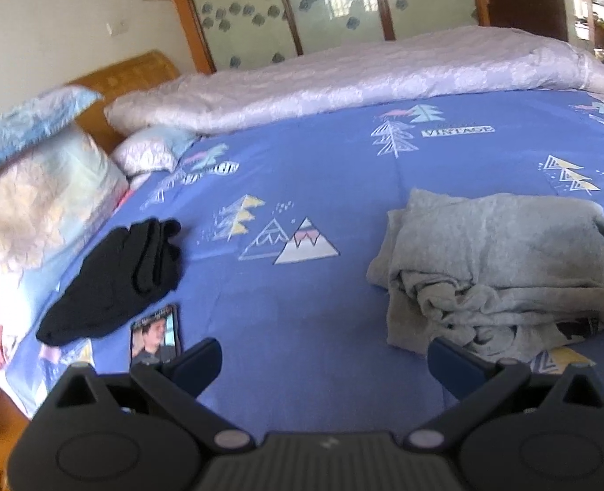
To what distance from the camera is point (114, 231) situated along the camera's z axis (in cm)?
48.5

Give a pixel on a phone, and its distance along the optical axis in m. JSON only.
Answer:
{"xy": [155, 336], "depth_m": 0.379}

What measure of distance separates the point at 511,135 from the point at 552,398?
0.70 m

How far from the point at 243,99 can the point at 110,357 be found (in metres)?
1.03

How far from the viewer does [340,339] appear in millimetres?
318

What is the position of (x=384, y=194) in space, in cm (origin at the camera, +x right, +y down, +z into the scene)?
(13.1, -8.2, 51.4)

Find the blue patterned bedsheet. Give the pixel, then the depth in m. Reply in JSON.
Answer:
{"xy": [303, 314], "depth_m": 0.360}

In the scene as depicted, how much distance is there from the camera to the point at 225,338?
14.18 inches

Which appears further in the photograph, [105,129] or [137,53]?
[137,53]

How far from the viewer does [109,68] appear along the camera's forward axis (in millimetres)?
1234

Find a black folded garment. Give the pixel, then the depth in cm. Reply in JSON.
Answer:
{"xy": [118, 279], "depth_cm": 42.2}

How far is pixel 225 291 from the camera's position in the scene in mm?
430

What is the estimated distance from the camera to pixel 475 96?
80.1 cm

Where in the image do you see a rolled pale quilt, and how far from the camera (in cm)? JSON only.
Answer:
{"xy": [365, 80], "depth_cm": 90.6}

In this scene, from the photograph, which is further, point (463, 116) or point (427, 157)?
point (463, 116)

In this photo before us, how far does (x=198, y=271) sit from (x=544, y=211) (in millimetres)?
456

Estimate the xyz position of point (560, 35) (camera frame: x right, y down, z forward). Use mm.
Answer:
(2000, -1765, 1609)

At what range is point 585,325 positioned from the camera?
0.21 m

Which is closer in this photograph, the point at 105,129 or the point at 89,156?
the point at 89,156

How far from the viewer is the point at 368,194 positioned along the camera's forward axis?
52.7cm

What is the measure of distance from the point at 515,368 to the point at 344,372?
0.734ft
